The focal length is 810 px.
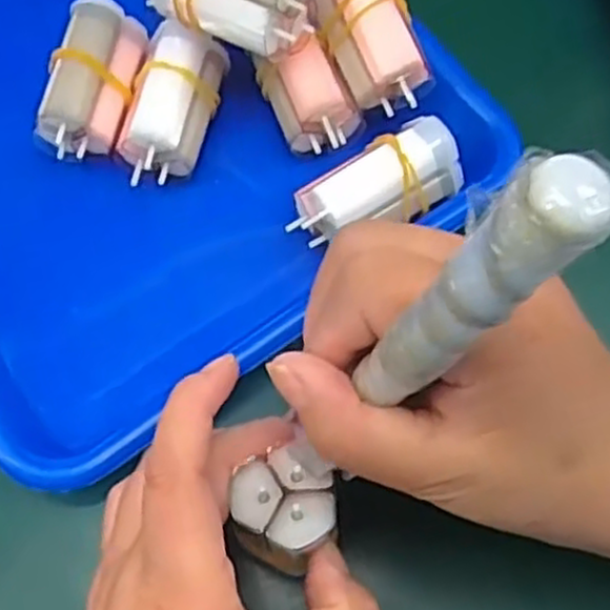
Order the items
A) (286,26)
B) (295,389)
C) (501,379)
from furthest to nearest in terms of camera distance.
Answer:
(286,26) → (295,389) → (501,379)

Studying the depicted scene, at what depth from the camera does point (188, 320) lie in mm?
348

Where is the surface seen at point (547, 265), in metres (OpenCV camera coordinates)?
(0.044, -0.007, 0.148)

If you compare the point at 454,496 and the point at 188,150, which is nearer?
the point at 454,496

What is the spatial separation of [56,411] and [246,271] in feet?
0.325

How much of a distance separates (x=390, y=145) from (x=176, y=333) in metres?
0.120

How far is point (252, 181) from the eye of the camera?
1.199 feet

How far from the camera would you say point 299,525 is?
25.2cm

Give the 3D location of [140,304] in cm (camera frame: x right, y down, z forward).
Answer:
(-7.2, 0.0, 35.3)

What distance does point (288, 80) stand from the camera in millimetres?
351

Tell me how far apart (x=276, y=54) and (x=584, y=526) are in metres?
0.220

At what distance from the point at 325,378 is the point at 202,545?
2.28 inches

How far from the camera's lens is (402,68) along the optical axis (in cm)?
33.2

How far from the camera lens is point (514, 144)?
342 millimetres

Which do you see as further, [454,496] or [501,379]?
[454,496]

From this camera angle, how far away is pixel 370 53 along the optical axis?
1.103ft

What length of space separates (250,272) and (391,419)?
0.152 meters

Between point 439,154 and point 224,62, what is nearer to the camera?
point 439,154

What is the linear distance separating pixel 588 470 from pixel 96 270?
229 mm

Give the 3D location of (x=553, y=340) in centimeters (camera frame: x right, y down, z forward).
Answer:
(6.4, 0.9, 20.8)

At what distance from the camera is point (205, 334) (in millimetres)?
342

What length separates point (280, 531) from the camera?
0.821 ft

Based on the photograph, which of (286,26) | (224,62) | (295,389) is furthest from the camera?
(224,62)
